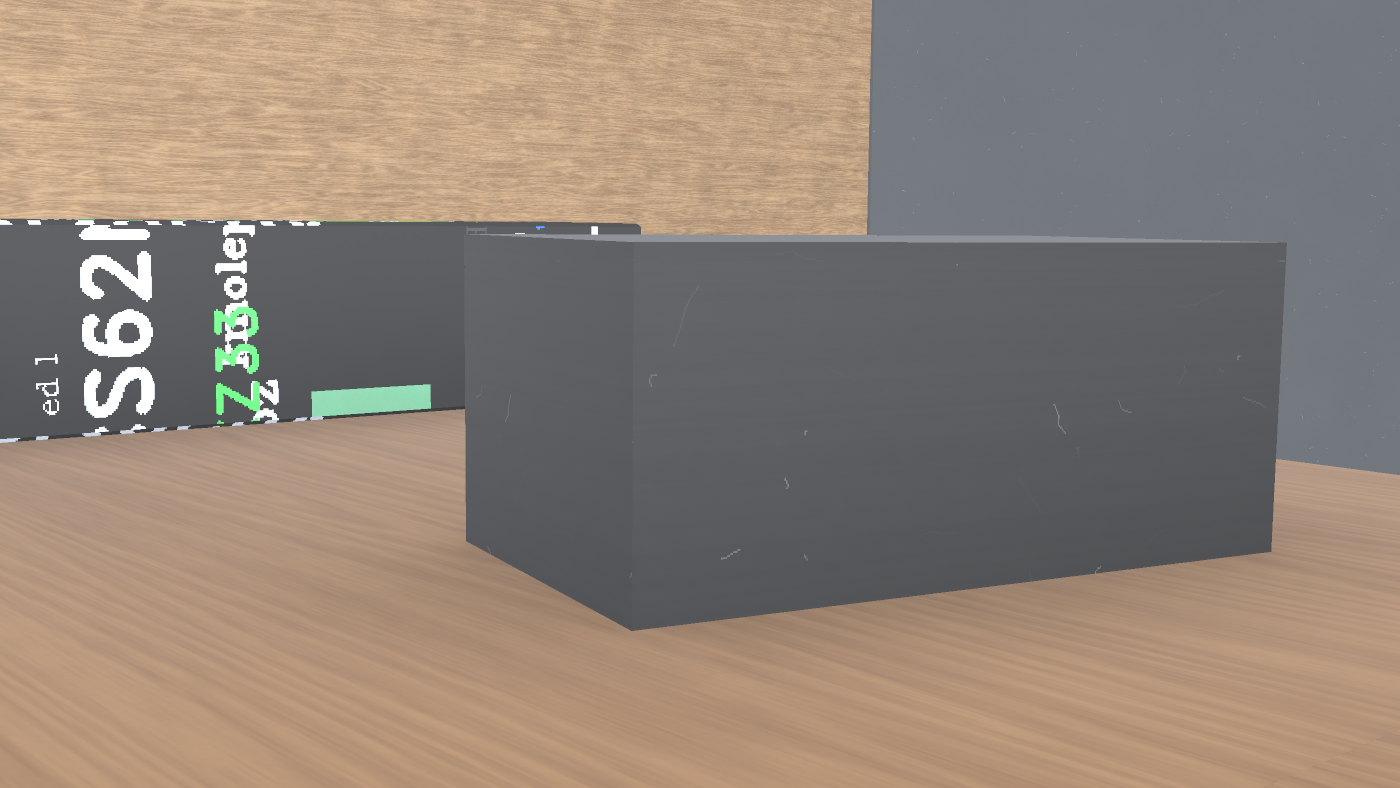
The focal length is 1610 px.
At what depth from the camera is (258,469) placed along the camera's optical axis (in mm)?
277

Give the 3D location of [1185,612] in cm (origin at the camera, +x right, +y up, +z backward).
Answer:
(5.5, -2.5, -18.3)

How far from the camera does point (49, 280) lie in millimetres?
307

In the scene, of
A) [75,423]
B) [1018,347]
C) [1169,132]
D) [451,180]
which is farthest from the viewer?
[451,180]

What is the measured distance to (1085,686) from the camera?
6.06 inches

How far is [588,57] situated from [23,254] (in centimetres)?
347.0

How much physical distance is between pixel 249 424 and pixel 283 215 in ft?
9.849

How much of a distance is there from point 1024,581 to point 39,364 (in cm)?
20.1

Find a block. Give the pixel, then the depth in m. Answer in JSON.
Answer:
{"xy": [862, 413], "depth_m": 0.184}

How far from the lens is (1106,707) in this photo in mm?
147

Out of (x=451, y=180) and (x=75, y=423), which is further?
(x=451, y=180)

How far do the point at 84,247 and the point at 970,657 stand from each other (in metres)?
0.214

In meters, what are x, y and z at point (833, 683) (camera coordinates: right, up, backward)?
(0.013, -0.028, -0.154)

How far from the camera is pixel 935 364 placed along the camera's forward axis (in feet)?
0.615

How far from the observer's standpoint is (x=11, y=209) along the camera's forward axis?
286.9cm

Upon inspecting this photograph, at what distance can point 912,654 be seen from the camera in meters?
0.165

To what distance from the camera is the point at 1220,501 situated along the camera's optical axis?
0.211m
